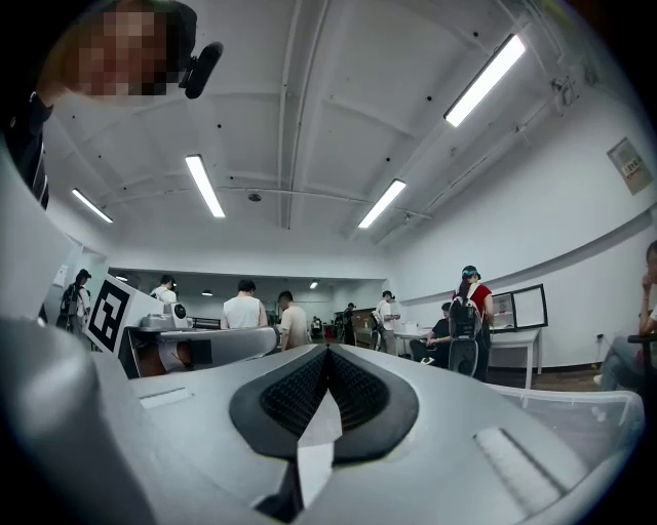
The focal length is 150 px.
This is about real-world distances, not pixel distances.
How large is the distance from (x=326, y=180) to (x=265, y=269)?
7.172 ft

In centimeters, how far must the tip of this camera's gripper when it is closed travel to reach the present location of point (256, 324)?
166.2

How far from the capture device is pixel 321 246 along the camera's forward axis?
374.8 cm

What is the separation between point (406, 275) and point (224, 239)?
4368 millimetres

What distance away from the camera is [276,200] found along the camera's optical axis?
9.481ft

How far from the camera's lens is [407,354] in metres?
2.99

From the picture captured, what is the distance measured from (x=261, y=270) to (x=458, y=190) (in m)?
4.12

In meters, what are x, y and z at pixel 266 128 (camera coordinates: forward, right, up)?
(1.584, -0.833, 1.824)

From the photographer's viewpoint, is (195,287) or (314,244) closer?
(314,244)

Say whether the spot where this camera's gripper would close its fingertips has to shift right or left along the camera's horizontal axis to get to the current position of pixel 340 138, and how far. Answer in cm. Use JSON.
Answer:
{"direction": "right", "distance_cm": 15.9}

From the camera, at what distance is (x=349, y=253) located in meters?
3.91

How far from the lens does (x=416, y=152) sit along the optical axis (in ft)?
5.21

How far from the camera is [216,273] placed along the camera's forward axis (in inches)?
114.14

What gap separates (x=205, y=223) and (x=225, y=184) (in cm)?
130.4

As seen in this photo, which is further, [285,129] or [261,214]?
[261,214]

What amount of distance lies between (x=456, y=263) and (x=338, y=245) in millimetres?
2609

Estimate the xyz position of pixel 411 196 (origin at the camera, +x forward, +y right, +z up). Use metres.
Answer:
(2.589, 1.548, 1.306)

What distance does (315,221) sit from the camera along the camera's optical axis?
3.65m

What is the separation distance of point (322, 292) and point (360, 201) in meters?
4.36

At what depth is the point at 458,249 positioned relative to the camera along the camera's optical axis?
88.56 inches

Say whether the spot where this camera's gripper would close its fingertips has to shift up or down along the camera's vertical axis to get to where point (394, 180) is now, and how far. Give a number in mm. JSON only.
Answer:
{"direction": "up", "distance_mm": 1129}

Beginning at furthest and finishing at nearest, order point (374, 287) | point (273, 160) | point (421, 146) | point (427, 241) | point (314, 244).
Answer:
point (374, 287) > point (314, 244) > point (427, 241) > point (273, 160) > point (421, 146)

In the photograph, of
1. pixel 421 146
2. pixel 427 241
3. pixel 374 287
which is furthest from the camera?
pixel 374 287

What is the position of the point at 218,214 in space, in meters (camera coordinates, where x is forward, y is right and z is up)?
(2.066, -1.735, 0.795)

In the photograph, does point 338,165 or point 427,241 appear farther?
point 427,241

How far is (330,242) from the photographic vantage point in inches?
151.35

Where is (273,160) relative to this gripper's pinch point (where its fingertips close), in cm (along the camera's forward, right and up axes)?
(197.3, -85.9, 169.6)
